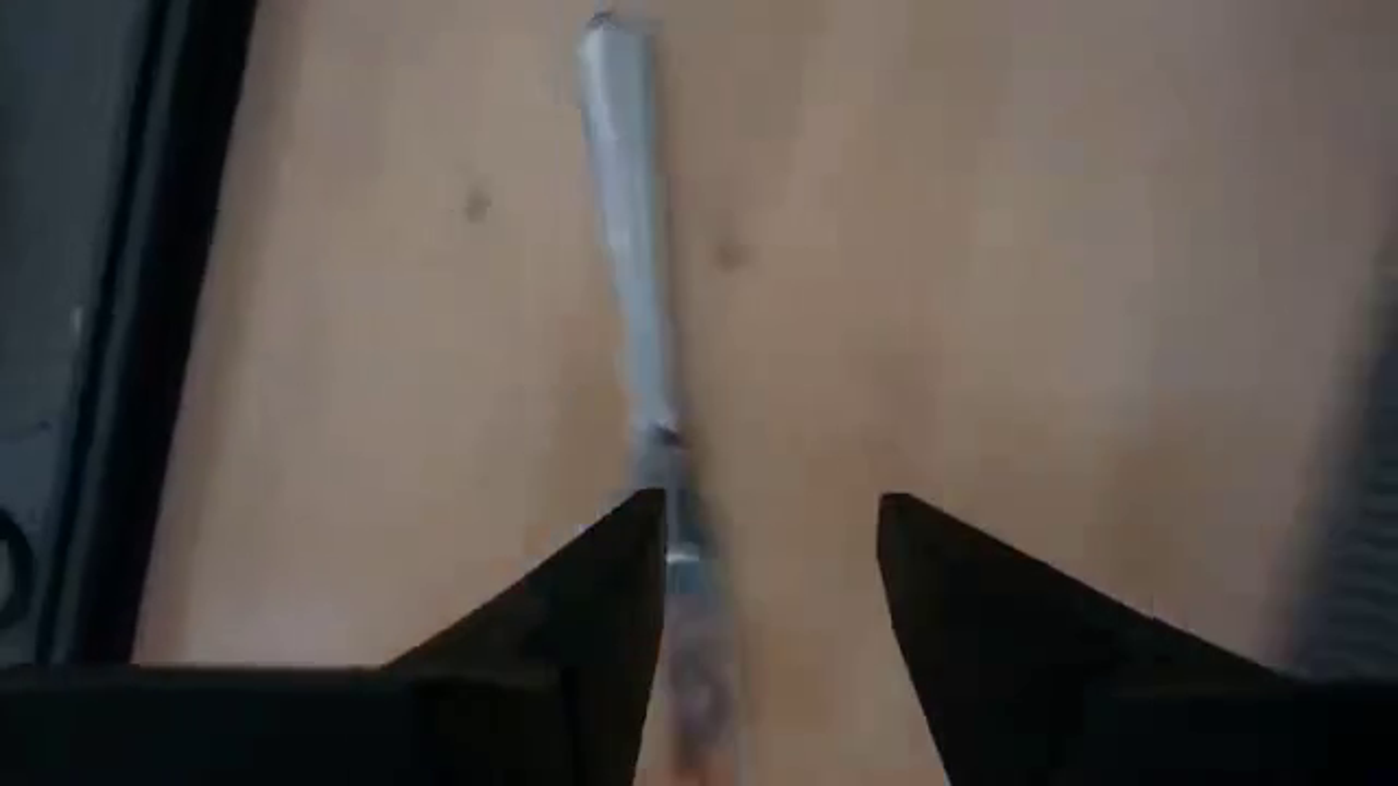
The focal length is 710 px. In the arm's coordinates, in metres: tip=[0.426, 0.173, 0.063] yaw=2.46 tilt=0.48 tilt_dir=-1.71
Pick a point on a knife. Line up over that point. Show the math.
Knife: pixel (634, 328)
Spot straight below the gripper: (813, 497)
Offset right in the image ≈ -0.043 m
Offset up in the image ≈ 0.041 m
Image right, in the arm's axes = (cos(yaw), sin(yaw)) = (cos(2.46), sin(2.46)) = (-0.777, 0.630)
Image up, in the arm's axes = (-sin(yaw), cos(yaw)) = (-0.630, -0.777)
Move = offset right × image right + offset up × image up = -0.043 × (-0.777, 0.630) + 0.041 × (-0.630, -0.777) = (0.008, -0.059) m
New position = tip + move = (0.426, 0.173) + (0.008, -0.059) = (0.434, 0.114) m
Distance to move = √(0.008² + (-0.059)²) = 0.060 m
Lined up to begin with (within 0.02 m)? 0.060 ≥ 0.02, so no
